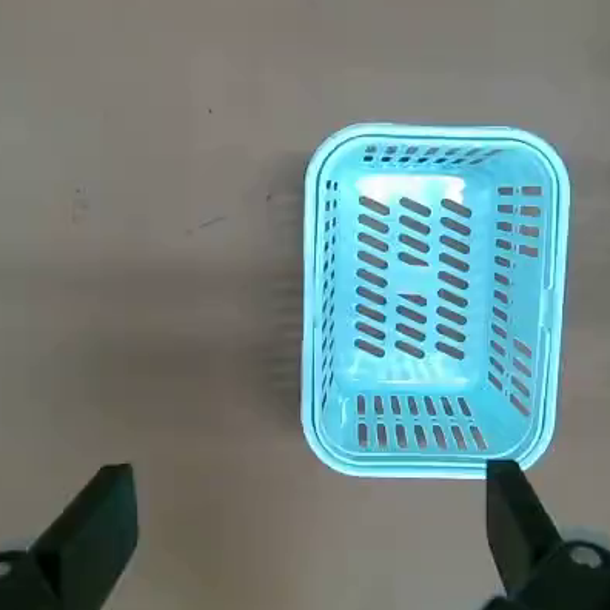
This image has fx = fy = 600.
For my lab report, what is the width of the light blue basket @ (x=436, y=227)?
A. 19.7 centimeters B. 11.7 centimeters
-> A
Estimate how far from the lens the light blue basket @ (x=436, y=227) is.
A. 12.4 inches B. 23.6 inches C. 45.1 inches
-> B
